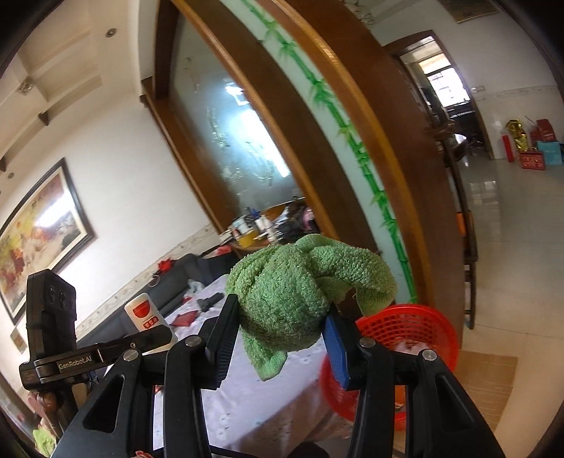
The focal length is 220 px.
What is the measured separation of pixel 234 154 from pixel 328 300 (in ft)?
3.564

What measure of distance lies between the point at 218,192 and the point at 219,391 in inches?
57.84

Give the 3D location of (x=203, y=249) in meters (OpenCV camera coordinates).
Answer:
(-0.739, 0.051, 2.062)

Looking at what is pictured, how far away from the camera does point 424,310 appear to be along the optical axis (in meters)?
0.274

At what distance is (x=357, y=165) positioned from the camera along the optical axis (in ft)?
1.734

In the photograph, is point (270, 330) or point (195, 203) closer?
point (270, 330)

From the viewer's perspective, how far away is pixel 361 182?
554 mm

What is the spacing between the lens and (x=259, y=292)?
0.352 feet

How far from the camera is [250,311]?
106mm

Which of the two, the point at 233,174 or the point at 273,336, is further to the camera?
the point at 233,174

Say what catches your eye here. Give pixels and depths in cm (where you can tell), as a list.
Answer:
- wooden chair (469,247)
- tiled floor (511,247)
- red basket (409,328): 30.7 cm
- knotted green towel (300,292): 10.2 cm
- bottle (146,314)

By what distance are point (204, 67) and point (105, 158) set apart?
63.98 inches

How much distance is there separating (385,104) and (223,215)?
4.879 ft

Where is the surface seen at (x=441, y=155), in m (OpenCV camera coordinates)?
(0.454, -0.246, 0.437)

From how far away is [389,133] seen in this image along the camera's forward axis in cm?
29.6

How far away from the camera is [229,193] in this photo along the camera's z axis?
1447 mm

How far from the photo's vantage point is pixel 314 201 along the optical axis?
545 mm

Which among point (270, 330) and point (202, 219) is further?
point (202, 219)
